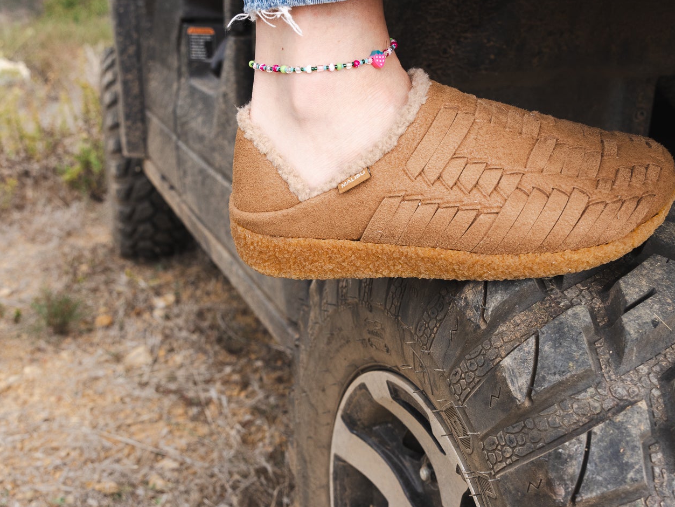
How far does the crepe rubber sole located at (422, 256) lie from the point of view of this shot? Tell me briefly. 57.1 cm, roughly.
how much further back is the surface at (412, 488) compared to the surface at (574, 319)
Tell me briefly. by 18.0 cm
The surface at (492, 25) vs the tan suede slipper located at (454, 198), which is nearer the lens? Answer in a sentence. The tan suede slipper located at (454, 198) is the nearer one.
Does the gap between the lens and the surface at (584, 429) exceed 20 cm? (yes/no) yes
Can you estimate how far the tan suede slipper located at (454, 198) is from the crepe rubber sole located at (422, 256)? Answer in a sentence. It's about 4.1 cm.
